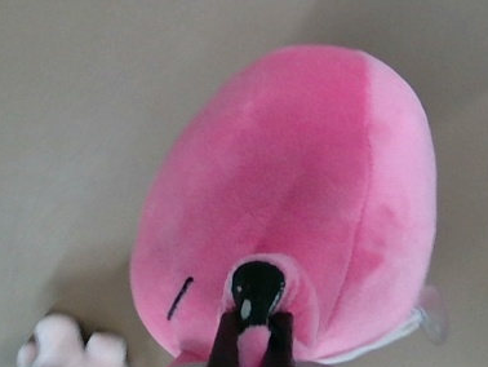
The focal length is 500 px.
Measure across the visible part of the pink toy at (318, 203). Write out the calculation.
True span ≈ 11.5 cm
Opposite edges: (144, 205), (435, 203)
Span in the image = √((435 − 144)² + (205 − 203)²) = 291 px
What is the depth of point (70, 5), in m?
0.39
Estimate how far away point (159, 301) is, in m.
0.19
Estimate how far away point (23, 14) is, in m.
0.40
